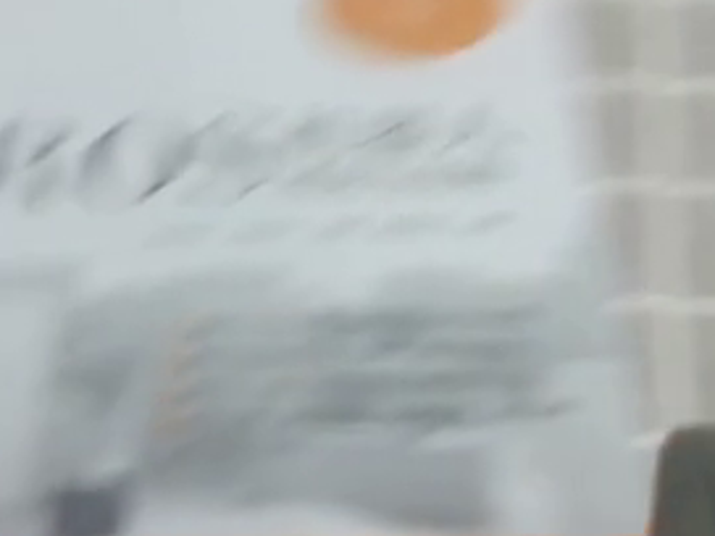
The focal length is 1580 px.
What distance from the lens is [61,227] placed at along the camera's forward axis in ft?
1.183

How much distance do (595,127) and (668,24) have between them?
0.156 ft

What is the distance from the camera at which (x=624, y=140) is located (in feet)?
1.336

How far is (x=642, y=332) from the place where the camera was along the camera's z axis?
1.187 feet

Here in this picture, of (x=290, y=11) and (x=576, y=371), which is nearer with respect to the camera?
(x=576, y=371)

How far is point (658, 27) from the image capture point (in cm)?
44.0

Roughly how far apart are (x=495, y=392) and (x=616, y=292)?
2.23 inches

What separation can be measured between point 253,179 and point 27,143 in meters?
0.058

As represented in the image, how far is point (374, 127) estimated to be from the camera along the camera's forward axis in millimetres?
385

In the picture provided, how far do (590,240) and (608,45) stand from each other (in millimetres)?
93

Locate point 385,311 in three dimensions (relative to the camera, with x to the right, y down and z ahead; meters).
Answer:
(0.006, 0.009, 0.342)

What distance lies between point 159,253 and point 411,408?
0.232ft

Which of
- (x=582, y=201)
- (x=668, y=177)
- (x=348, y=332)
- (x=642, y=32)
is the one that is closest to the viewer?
(x=348, y=332)

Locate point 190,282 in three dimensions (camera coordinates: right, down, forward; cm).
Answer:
(-3.7, 0.3, 34.8)

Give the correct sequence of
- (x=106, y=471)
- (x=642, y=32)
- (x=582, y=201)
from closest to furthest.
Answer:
(x=106, y=471) < (x=582, y=201) < (x=642, y=32)

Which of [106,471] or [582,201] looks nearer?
[106,471]

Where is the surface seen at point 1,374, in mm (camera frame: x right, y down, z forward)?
(-75, 23, 329)

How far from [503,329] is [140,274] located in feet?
0.261

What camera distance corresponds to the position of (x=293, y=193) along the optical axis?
0.368m

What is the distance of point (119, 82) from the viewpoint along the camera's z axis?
398 mm

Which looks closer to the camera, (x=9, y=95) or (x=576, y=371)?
(x=576, y=371)

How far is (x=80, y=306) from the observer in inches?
13.51

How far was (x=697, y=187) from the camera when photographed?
39.5cm
